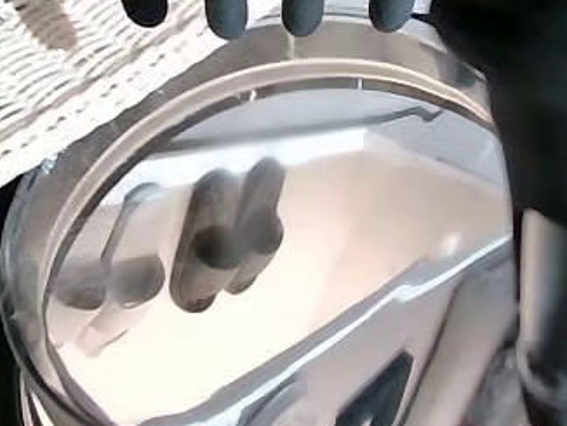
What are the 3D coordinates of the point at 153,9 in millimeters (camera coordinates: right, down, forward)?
(-38, -59, 152)

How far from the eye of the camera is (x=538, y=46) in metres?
0.059

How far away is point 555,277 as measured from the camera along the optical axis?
0.078 metres

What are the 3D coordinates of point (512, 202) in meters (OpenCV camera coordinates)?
(0.032, -0.002, 0.079)

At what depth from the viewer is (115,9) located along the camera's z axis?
259mm

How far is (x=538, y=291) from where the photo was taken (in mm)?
82

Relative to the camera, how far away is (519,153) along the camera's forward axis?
0.235ft

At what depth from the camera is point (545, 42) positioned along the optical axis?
59 mm

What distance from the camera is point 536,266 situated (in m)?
0.080

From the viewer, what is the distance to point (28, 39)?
0.246 metres

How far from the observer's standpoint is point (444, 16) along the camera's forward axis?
6.9cm
